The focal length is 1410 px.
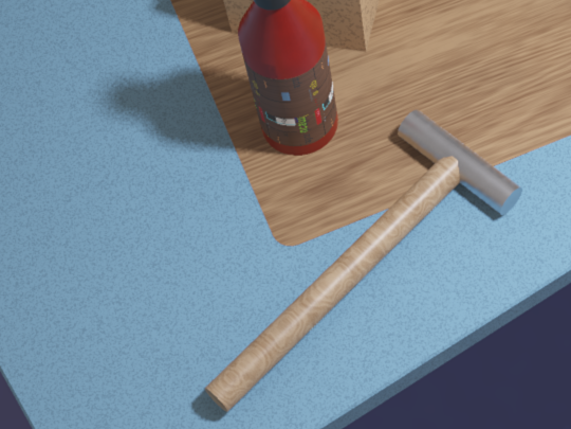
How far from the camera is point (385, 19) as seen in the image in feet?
4.004

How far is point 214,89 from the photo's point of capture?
3.960ft

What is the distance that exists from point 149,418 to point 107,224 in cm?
17.4

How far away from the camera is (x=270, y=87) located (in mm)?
1081

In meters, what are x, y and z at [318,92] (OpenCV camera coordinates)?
(0.026, -0.095, 1.101)

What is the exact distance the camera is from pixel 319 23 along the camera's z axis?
1059mm

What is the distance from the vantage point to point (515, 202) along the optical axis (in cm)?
111.8

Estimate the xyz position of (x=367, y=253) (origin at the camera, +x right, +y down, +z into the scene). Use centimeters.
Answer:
(6.3, 3.0, 109.0)

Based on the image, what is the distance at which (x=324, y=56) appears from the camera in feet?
3.539

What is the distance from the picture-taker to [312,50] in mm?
1053

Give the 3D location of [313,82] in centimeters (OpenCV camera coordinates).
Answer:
(2.1, -10.1, 108.4)

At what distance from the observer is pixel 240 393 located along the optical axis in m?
1.055

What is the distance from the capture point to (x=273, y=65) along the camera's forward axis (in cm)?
105.1
